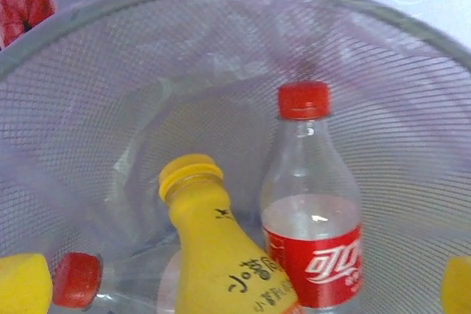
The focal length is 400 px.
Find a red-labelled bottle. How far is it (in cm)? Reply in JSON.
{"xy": [311, 198], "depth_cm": 22.1}
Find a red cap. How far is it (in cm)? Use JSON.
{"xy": [78, 272], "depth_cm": 23.2}
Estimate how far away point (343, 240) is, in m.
0.218
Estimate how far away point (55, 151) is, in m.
0.201
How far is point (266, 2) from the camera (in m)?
0.195
